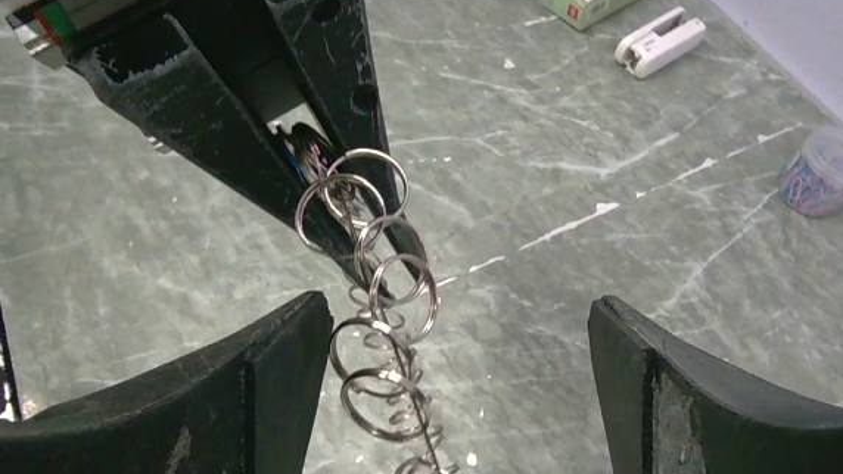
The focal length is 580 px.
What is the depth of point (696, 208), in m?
0.49
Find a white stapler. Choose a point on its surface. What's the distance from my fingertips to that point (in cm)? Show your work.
Where the fingertips would meet: pixel (470, 300), depth ≈ 14.9 cm
White stapler: pixel (650, 47), depth ≈ 55.7 cm
Ahead = object depth - fingertip depth = 55.7 - 14.9 = 40.8 cm
Right of the fingertips ≈ 16.5 cm
Down from the fingertips ≈ -19.7 cm
Straight-line distance = √(ahead² + right² + down²) = √(40.8² + 16.5² + (-19.7)²) = 48.2 cm
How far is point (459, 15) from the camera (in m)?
0.59
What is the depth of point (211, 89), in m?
0.13
